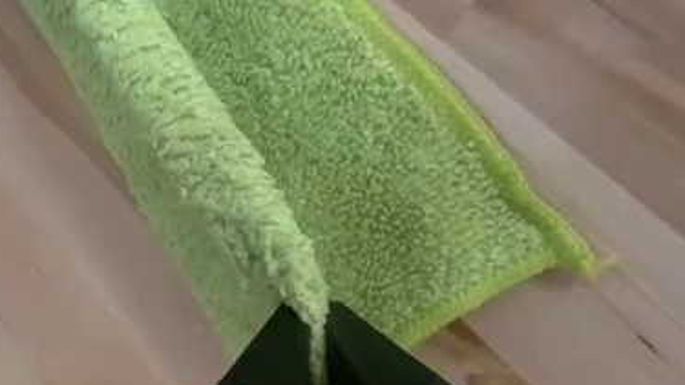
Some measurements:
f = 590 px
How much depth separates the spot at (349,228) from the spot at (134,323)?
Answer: around 4.0 cm
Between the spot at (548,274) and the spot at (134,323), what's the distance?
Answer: around 12.5 cm
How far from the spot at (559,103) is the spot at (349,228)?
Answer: around 5.3 cm
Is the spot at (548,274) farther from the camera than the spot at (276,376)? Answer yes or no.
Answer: yes
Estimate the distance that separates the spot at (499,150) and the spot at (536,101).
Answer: around 1.2 cm
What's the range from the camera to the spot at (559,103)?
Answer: around 13.1 cm
